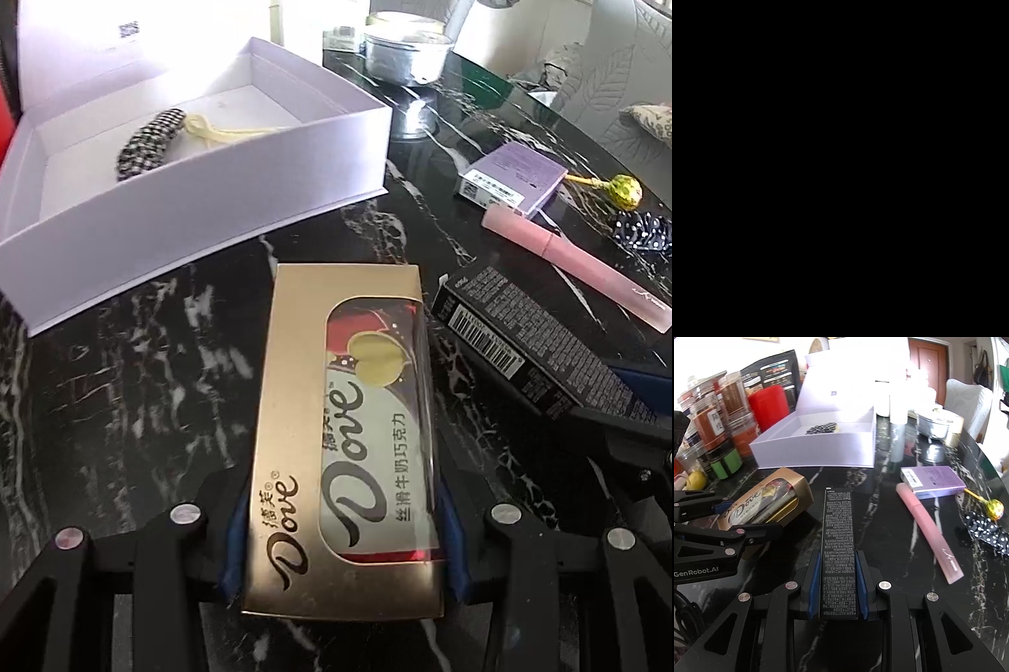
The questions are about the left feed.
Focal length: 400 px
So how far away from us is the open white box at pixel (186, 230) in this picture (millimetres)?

About 183 millimetres.

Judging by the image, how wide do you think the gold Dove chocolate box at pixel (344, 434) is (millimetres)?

About 43 millimetres.

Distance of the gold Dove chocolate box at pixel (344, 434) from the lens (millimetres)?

About 91 millimetres.

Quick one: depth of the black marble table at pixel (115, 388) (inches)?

About 6.1 inches.

